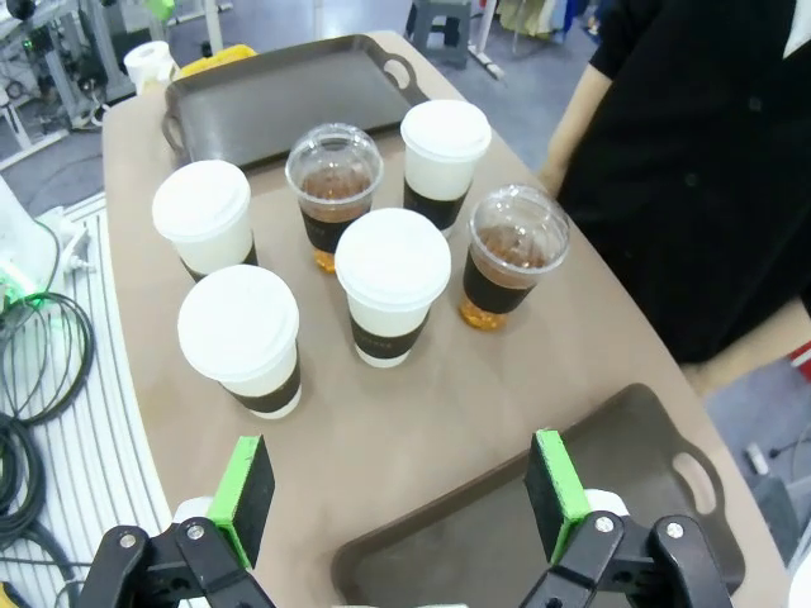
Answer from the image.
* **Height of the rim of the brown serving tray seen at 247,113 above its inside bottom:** 0.025 m
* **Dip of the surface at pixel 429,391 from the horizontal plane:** 0°
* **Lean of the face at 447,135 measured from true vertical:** 84°
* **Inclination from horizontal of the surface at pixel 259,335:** 4°
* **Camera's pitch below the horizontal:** 60°
